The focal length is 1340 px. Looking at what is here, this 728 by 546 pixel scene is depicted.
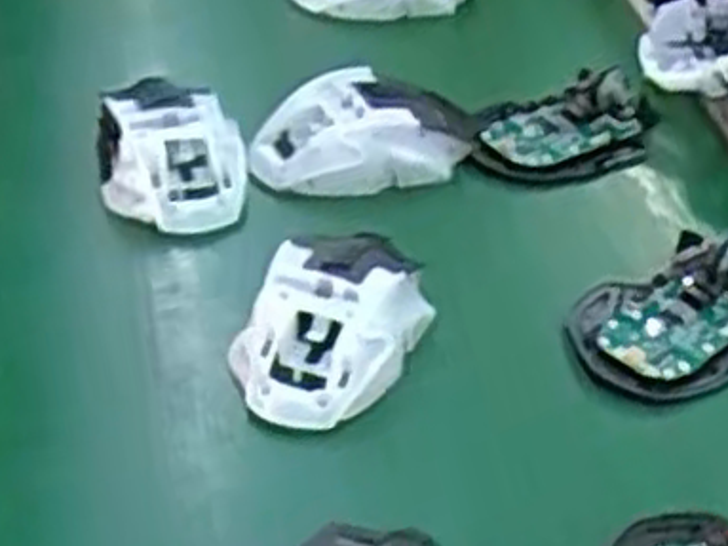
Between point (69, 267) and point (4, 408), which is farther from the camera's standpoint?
point (69, 267)

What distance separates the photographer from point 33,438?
1.712 feet

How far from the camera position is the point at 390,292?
0.546 m

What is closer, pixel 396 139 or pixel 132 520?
pixel 132 520

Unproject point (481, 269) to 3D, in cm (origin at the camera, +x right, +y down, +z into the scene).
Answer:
(5.4, -0.2, 60.6)

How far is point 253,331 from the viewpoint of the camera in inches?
21.23

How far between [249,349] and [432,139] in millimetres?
174

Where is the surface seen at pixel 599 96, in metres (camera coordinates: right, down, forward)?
(0.126, -0.095, 0.711)

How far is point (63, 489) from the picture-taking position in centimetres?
50.1

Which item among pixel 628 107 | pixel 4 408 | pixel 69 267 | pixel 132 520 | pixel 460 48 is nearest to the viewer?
pixel 132 520

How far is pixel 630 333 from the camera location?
57.1 centimetres

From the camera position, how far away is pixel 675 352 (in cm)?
56.3

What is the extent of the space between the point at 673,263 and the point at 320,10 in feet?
0.996

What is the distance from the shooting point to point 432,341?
0.570m

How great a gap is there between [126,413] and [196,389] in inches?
1.38

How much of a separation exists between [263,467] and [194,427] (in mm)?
36

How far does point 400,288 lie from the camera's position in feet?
1.822

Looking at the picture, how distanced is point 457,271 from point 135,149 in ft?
0.519

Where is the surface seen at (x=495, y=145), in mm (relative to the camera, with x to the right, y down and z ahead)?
(67, -65, 679)

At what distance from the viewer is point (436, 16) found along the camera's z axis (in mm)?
802

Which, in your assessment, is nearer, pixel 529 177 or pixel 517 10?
pixel 529 177

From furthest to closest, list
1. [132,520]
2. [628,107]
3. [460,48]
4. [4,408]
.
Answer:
[460,48]
[628,107]
[4,408]
[132,520]

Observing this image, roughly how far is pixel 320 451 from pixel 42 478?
0.339ft
